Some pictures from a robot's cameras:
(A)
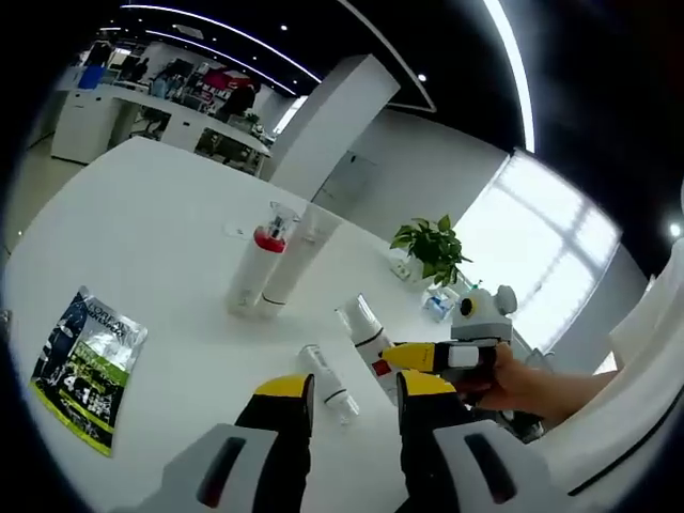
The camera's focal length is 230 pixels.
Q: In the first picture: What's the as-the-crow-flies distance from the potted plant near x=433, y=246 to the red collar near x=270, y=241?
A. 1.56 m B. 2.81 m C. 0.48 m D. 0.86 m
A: D
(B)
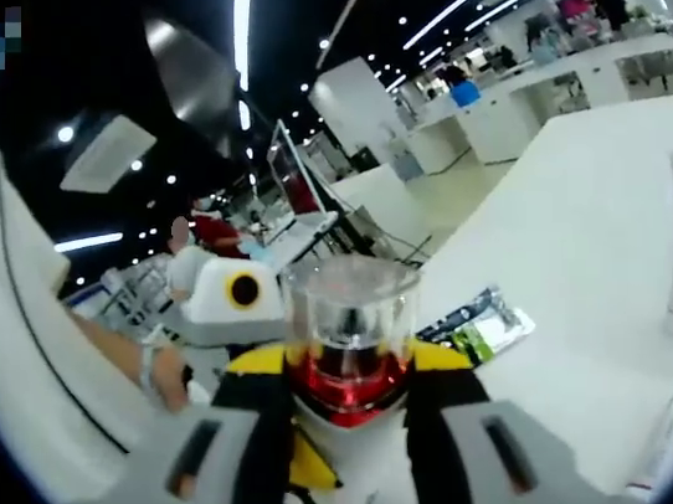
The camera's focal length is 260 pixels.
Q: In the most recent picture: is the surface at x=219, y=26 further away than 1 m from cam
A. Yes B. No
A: A
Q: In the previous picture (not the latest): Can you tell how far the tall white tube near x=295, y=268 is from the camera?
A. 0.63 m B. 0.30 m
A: B
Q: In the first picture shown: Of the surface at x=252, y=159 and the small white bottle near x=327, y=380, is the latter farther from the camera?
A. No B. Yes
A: A
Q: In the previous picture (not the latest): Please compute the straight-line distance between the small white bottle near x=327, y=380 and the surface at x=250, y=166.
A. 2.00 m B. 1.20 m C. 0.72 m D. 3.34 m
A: D
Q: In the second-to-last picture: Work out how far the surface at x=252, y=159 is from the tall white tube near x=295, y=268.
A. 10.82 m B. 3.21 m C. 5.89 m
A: B
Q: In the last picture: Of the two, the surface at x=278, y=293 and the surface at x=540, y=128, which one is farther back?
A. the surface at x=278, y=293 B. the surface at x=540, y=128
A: B
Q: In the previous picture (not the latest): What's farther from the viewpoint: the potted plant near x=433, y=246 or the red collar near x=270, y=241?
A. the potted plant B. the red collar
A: A
